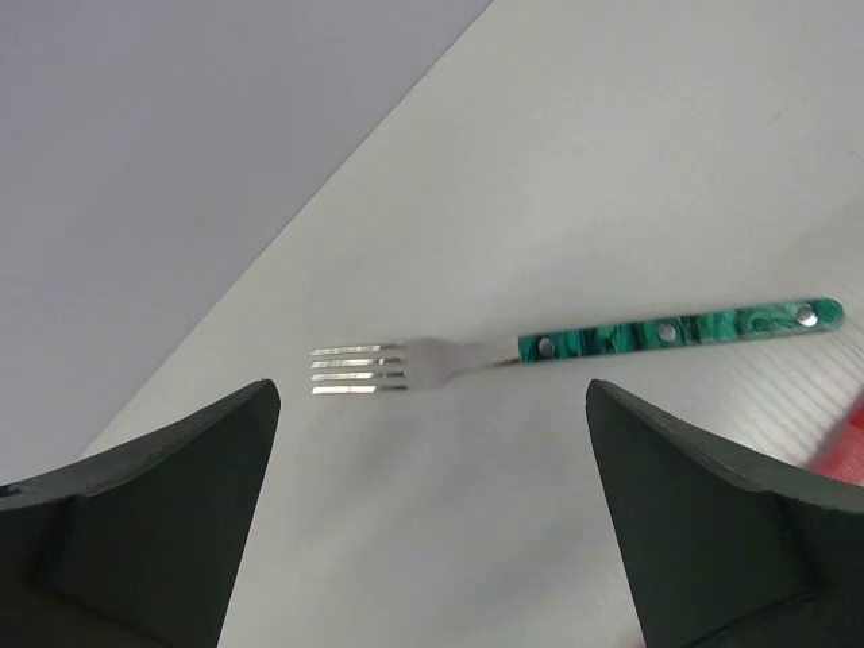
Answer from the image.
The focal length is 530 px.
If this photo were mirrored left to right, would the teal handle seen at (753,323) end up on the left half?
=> yes
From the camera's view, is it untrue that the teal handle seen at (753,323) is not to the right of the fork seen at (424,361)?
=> yes
